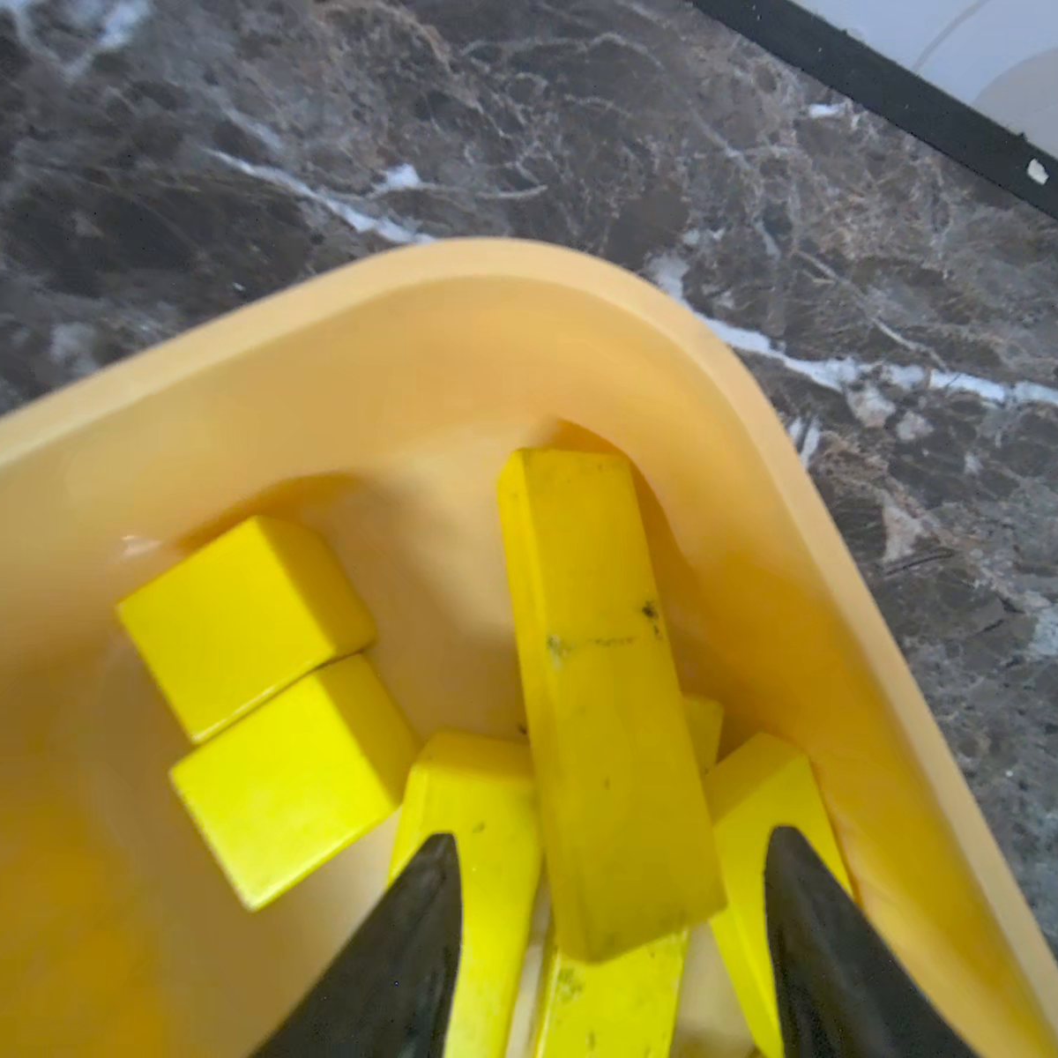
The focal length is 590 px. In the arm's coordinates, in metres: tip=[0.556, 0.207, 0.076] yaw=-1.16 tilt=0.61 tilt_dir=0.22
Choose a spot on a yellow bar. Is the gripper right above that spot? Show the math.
Yellow bar: at (607, 685)
Going straight down, the gripper lands at: (607, 845)
Error right in the picture ≈ 0.002 m
Error up in the picture ≈ 0.024 m
Picture right, in the arm's axes = (cos(yaw), sin(yaw)) = (cos(-1.16), sin(-1.16)) = (0.399, -0.917)
Picture up, in the arm's axes = (-sin(yaw), cos(yaw)) = (0.917, 0.399)
Move = error right · picture right + error up · picture up = 0.002 · (0.399, -0.917) + 0.024 · (0.917, 0.399) = (0.023, 0.008) m
Goal = tip + move = (0.556, 0.207) + (0.023, 0.008) = (0.579, 0.215) m
Distance to move = √(0.023² + 0.008²) = 0.024 m
Lined up (within 0.02 m)? 0.024 ≥ 0.02, so no
